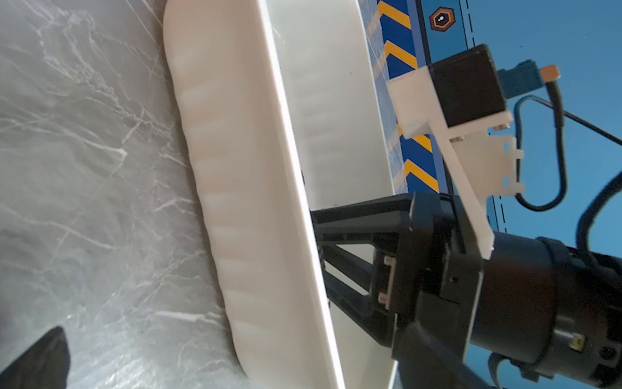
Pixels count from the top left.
how far is the spot at x=157, y=215 from the spot at x=552, y=59 in real life
[mm] Reply in plain English. The distance from the spot at x=552, y=59 to the spot at x=157, y=215 is 791 mm.
Determine whether the spot at x=34, y=300 or the spot at x=368, y=383 is closer to the camera. Reply in plain English. Between the spot at x=34, y=300 and the spot at x=368, y=383, the one closer to the camera is the spot at x=34, y=300.
how far past the spot at x=27, y=290 is the spot at x=157, y=215, depth-wise
[mm] Reply in plain English. Compared with the spot at x=27, y=290, the spot at x=157, y=215 is farther from the lens by 50 mm.
How far away does the spot at x=225, y=83 sit from the point where this was shot, in mm? Reply in plain English. The distance from the camera to the spot at x=225, y=83 comes out to 136 mm.
What is the distance between the camera and the spot at x=9, y=63, in mm? Reply in plain English. The distance from the camera to the spot at x=9, y=63 comes out to 91 mm.
I'm checking: the spot at x=552, y=59 further than 2000 mm from the camera? no
What is the distance between the spot at x=9, y=63 and the spot at x=225, y=83, measured point to point, in mm? Reply in plain English. distance from the spot at x=9, y=63 to the spot at x=225, y=83 is roughly 77 mm
What is the direct line distance between the spot at x=34, y=300 and the spot at x=27, y=290, in mm? Reply in plain English. Taking depth into account, the spot at x=34, y=300 and the spot at x=27, y=290 are 4 mm apart.
